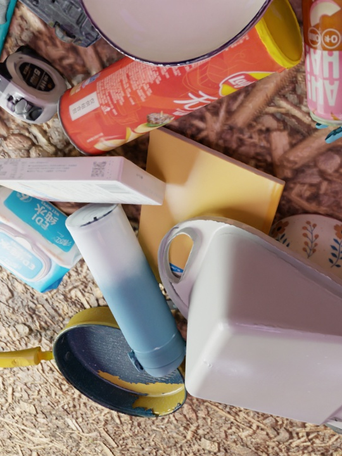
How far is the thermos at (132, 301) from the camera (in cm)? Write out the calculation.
Edges: (88, 205), (173, 371)
Physical span parallel to the image plane ≈ 21.4 cm
Span in the image = √((173 - 88)² + (371 - 205)²) = 186 px
Focal length ≈ 580 px
Depth = focal length · physical span / span in the image = 580 · 21.4 / 186 = 66.7 cm
